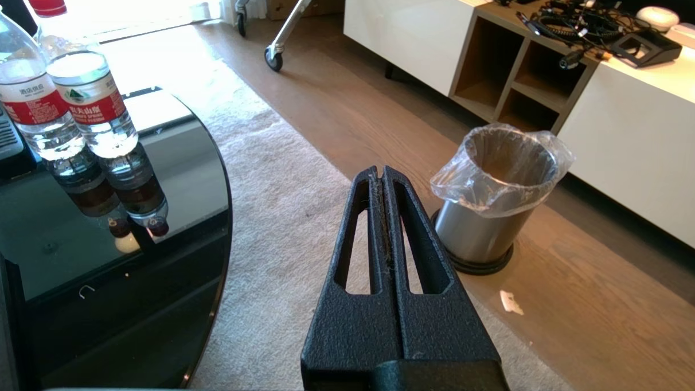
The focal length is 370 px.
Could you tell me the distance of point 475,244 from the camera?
89.9 centimetres

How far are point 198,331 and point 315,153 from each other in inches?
35.55

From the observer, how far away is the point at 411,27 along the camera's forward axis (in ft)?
4.332

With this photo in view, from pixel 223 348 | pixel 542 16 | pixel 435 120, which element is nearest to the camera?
pixel 223 348

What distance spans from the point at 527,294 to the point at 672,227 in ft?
1.295

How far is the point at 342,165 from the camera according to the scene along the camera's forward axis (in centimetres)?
119.7

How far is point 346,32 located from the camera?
1.628 m

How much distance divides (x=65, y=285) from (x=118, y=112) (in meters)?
0.214

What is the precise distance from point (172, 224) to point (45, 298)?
137 millimetres

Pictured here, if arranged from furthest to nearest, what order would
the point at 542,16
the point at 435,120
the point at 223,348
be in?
the point at 435,120 > the point at 542,16 > the point at 223,348

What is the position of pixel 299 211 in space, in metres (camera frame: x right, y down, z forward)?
(-0.136, 0.046, 1.045)

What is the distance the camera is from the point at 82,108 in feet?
1.451

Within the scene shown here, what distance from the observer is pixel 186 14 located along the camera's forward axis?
188.0 centimetres

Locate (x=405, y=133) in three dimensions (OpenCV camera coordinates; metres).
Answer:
(0.202, -0.215, 1.339)

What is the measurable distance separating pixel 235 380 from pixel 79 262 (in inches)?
17.65

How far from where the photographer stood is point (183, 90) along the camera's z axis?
142.8 cm

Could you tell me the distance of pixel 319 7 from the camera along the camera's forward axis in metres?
2.017

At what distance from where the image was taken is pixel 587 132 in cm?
98.5

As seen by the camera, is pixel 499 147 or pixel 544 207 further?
pixel 544 207

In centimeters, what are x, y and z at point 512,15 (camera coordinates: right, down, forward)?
(46.0, -50.4, 106.2)

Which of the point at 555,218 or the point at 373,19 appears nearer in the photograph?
the point at 555,218

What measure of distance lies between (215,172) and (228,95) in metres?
1.010

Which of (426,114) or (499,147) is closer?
(499,147)
